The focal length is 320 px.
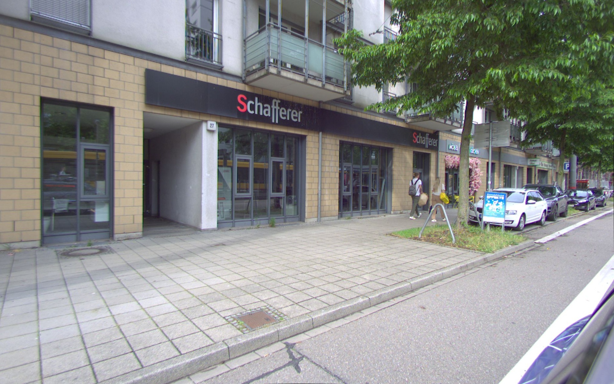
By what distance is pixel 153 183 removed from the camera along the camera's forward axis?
495 inches

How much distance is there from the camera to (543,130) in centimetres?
2071

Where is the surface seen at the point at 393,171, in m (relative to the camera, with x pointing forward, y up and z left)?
(14.58, 0.76, -4.16)

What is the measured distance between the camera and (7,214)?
6144mm

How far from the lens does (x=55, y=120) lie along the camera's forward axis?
906 cm

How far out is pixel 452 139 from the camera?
18048mm

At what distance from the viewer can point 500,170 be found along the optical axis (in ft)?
76.3

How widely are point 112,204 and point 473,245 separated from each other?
879 cm

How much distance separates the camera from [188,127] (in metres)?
9.55

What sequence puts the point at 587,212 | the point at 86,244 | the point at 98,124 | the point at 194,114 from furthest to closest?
the point at 587,212 → the point at 98,124 → the point at 194,114 → the point at 86,244

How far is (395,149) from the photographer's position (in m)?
14.6

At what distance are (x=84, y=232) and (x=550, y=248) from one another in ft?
37.1

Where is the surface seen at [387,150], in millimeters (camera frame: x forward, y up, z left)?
(14799, 1713, -3943)

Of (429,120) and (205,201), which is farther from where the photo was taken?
(429,120)

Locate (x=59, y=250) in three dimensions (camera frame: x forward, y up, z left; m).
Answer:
(6.17, -1.16, 4.73)

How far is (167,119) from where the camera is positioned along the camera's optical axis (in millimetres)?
8736

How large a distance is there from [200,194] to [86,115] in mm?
3475

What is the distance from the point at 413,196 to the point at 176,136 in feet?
30.9

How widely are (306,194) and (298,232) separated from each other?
96.0 inches

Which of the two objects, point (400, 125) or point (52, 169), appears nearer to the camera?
point (52, 169)

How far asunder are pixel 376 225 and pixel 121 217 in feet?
24.4

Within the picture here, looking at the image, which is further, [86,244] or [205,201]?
[205,201]

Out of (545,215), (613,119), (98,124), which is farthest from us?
(613,119)
